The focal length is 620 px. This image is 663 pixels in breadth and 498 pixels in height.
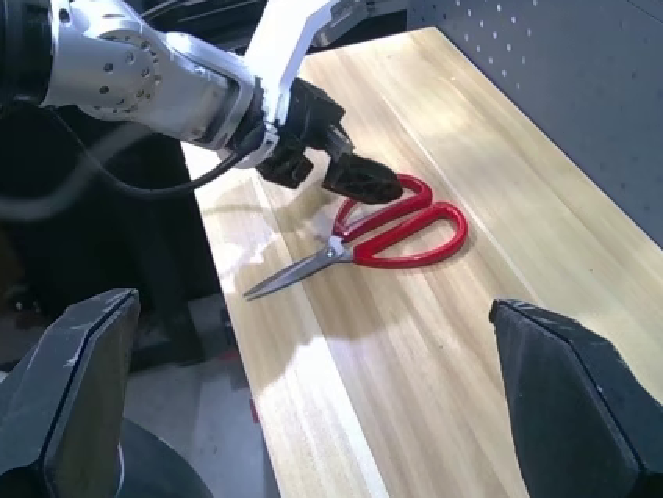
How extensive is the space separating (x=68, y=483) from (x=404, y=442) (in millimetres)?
277

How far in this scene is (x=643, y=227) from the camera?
1.471ft

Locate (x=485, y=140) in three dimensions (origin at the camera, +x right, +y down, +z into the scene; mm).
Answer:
(125, -88, 528)

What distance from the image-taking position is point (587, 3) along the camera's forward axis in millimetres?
451

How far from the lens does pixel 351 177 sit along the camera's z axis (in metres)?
0.424

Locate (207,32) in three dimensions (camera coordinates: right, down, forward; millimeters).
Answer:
(-180, -312, 899)

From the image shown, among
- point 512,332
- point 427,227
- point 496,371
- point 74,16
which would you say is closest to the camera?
point 512,332

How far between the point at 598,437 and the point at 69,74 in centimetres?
29.0

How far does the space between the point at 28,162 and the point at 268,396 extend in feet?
2.136

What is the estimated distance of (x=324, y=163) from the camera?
50.5 centimetres

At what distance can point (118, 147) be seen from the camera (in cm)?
74.0

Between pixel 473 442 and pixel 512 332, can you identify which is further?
pixel 473 442

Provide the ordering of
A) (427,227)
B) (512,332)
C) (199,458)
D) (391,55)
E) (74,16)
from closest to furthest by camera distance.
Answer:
(512,332) → (74,16) → (427,227) → (391,55) → (199,458)

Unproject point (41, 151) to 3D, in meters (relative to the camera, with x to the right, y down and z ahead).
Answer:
(-0.401, -0.136, 0.831)

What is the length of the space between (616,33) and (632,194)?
0.107 metres

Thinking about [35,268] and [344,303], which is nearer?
[344,303]

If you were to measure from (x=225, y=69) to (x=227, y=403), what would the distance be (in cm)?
76.7

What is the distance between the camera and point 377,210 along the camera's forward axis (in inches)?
18.10

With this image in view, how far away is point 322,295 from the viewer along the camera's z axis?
41.3cm

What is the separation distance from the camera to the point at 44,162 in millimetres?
846

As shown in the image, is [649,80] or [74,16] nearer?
[74,16]

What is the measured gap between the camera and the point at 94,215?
94.8 centimetres

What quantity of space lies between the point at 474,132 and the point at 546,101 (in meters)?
0.059
